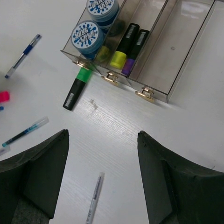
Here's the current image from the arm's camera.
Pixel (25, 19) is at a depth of 517 mm.
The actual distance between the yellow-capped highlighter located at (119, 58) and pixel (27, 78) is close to 256 mm.
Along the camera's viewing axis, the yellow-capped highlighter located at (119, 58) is 392 mm out.
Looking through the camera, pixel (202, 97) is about 349 mm away.
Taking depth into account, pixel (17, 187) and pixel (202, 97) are 355 mm apart.
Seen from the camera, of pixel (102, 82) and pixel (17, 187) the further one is pixel (102, 82).
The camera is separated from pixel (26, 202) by 76 mm.
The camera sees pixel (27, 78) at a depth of 478 mm.
